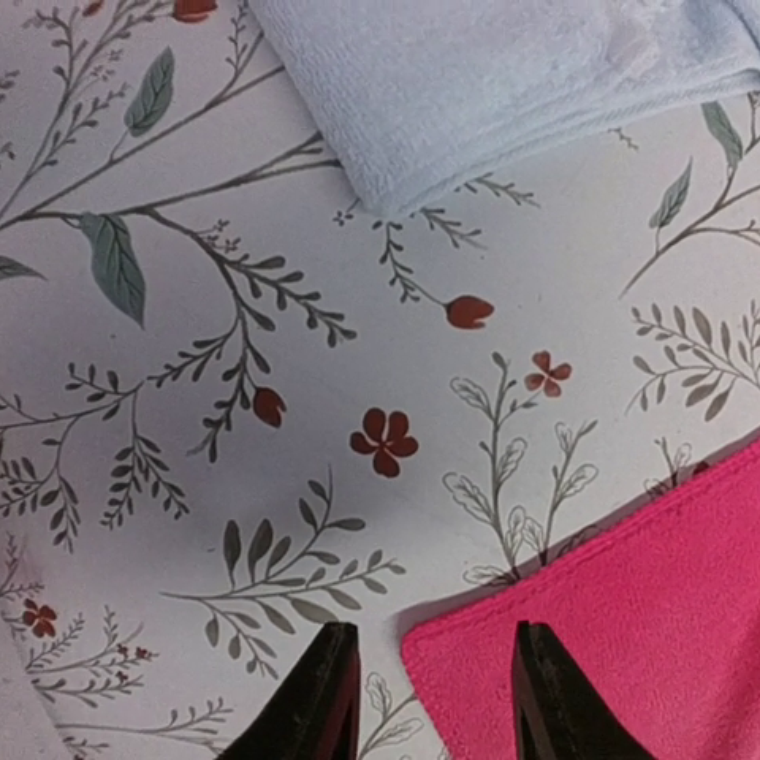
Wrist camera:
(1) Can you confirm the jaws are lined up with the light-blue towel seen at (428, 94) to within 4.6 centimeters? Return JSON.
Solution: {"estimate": false}
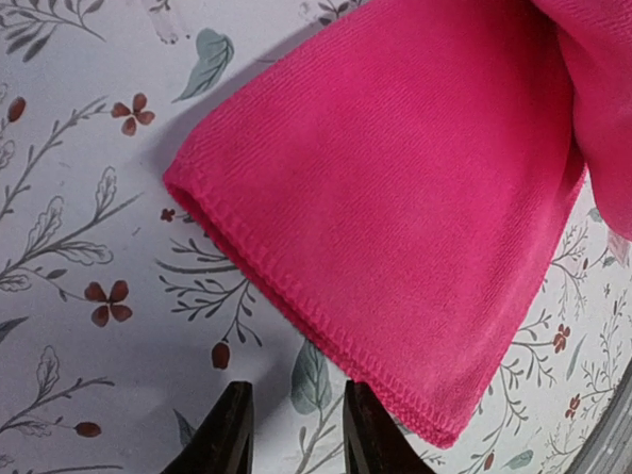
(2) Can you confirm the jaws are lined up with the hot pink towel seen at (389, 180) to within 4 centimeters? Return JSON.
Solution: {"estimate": false}
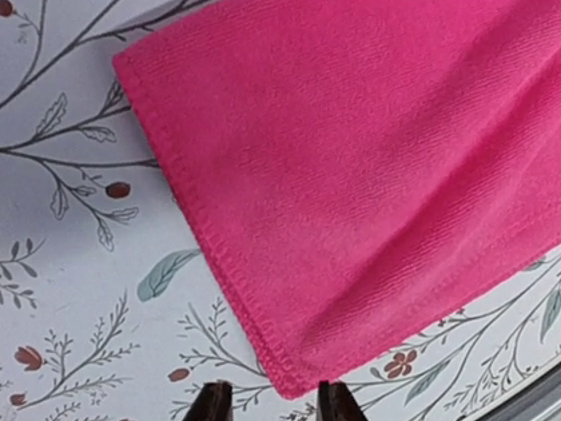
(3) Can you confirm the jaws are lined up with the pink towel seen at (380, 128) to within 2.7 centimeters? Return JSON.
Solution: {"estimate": false}
